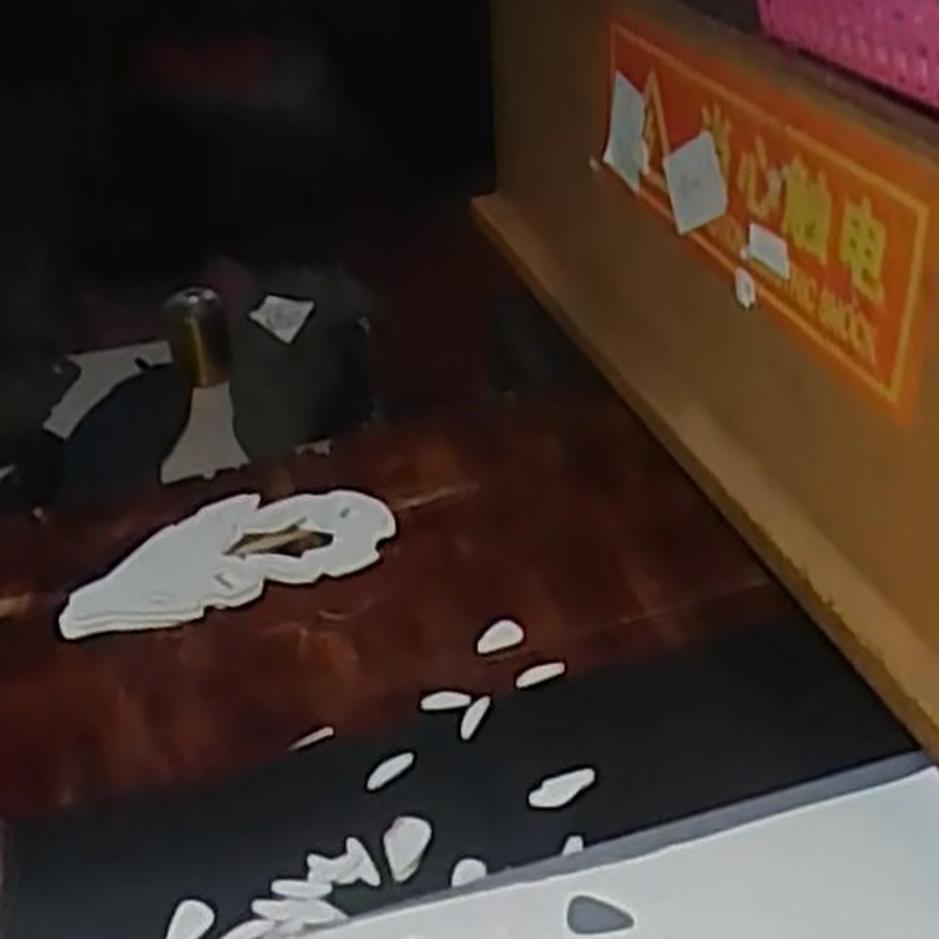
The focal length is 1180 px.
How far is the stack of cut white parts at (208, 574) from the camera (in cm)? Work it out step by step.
Edge pixels: (58, 617), (394, 515)
True span ≈ 25.4 cm
Span in pixels = √((394 - 58)² + (617 - 515)²) = 351 px
Depth = focal length × true span / span in pixels = 1180 × 25.4 / 351 = 85.4 cm
